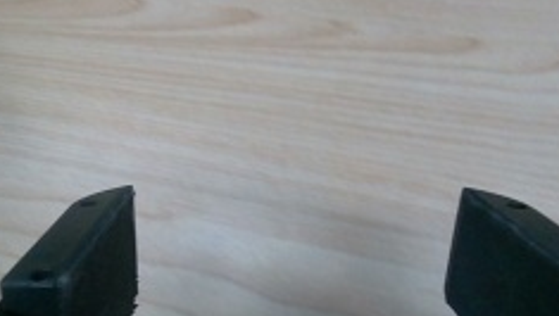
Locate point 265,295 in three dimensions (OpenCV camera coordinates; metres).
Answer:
(-0.004, 0.039, 0.145)

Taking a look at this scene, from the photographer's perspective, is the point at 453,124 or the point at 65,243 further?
the point at 453,124

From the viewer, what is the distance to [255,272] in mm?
149

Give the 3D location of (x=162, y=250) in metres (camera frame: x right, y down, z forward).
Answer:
(-0.036, 0.028, 0.154)

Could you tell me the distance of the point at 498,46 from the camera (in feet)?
0.651

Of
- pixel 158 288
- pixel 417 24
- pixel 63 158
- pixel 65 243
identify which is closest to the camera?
pixel 65 243

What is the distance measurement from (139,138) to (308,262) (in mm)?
74

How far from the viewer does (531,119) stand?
0.586 feet

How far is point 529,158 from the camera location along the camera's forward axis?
0.170 meters

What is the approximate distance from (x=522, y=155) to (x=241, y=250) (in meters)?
0.094

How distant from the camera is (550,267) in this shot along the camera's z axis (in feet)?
0.245

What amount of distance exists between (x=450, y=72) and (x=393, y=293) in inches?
3.43

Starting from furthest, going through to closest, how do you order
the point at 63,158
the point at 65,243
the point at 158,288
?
1. the point at 63,158
2. the point at 158,288
3. the point at 65,243

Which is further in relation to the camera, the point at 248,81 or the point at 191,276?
the point at 248,81

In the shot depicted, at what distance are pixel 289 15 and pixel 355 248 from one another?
0.339ft

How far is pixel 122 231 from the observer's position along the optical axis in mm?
92

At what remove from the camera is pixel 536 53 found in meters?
0.196

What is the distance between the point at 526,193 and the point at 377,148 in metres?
0.047

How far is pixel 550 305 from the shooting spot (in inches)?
2.92

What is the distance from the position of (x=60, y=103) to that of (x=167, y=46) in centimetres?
4.7

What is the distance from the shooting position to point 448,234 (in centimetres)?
15.6

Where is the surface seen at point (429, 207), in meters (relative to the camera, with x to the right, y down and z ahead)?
(0.045, 0.016, 0.161)

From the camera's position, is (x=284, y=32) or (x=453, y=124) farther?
(x=284, y=32)
